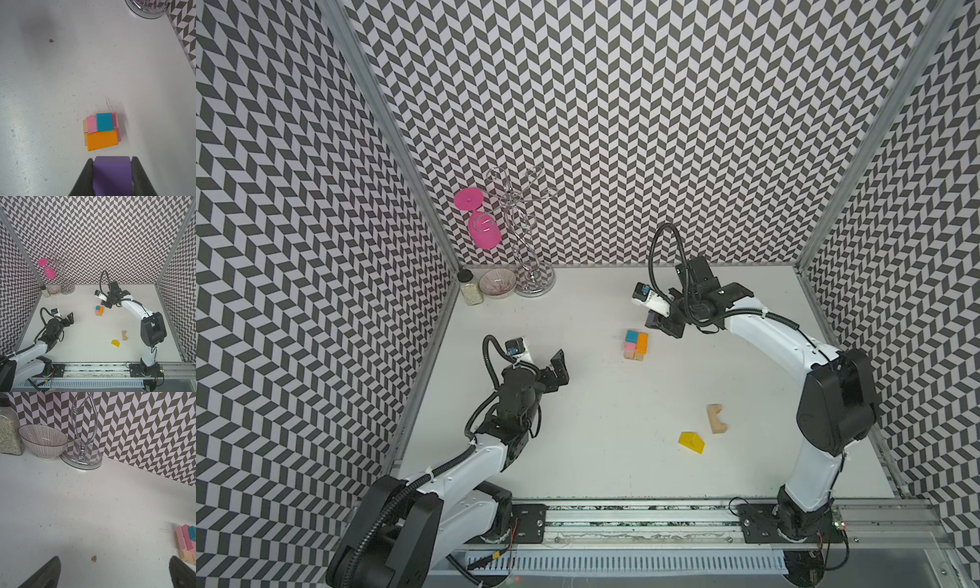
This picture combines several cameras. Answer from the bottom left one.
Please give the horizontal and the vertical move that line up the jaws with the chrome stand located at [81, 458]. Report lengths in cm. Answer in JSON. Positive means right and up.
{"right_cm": -9.5, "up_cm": 3.7}
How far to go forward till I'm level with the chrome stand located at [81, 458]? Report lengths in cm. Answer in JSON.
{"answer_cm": 30.9}
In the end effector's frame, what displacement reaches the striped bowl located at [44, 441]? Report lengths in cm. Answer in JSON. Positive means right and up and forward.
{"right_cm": -21.1, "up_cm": 8.4, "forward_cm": 32.4}
